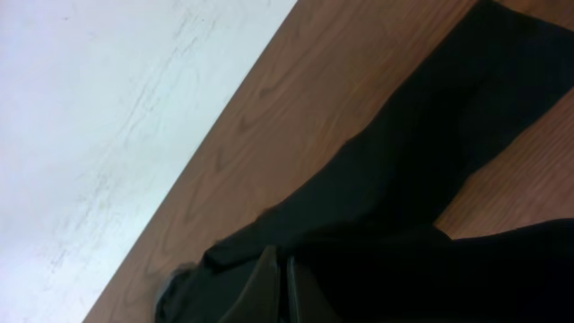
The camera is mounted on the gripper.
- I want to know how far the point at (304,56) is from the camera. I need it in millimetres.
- 482 millimetres.
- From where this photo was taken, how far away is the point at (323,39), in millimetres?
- 463 millimetres.
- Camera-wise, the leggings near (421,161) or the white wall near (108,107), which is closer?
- The leggings.
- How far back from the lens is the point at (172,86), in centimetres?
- 52.1 centimetres.
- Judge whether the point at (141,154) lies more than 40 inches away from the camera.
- No.
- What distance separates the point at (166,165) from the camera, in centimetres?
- 62.8 centimetres.
